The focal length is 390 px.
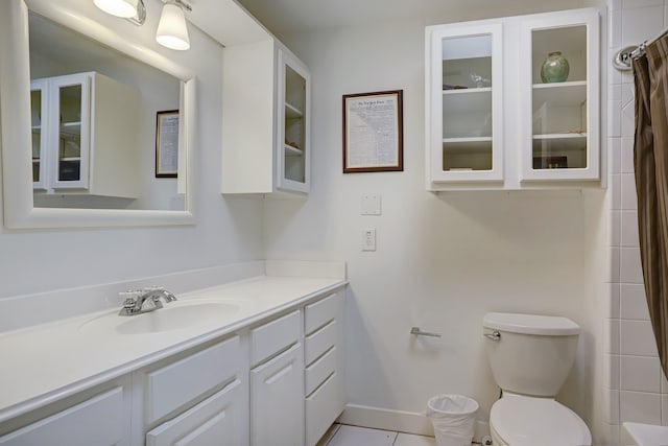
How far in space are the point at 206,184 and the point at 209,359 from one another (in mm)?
1076

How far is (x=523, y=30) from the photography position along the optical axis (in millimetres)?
1815

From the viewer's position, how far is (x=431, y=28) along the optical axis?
6.35 feet

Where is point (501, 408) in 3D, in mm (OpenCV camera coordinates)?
(710, 787, 1672)

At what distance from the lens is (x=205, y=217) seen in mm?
1991

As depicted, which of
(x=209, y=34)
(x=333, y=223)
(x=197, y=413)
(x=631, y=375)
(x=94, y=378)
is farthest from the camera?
(x=333, y=223)

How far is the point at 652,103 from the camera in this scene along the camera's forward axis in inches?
49.0

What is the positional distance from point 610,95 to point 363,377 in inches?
74.9

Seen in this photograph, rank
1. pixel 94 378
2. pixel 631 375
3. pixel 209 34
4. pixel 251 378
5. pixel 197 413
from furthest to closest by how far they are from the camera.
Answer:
pixel 209 34
pixel 631 375
pixel 251 378
pixel 197 413
pixel 94 378

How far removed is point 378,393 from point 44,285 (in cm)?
180

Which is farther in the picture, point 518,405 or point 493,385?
point 493,385

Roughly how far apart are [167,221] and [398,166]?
129cm

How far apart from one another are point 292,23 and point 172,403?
216cm

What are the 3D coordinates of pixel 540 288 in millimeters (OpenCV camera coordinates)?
(1088, 347, 2084)

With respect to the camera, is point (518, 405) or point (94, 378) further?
point (518, 405)

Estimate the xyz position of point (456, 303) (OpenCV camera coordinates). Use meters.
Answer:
(0.69, 0.45, 2.22)

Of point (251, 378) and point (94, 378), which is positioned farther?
point (251, 378)

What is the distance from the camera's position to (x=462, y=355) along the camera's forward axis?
2209 mm

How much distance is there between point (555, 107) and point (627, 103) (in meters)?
0.27

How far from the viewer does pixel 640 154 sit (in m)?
1.34

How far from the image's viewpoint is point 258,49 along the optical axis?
6.75 ft

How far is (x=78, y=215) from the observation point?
1.33m

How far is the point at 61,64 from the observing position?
1301mm
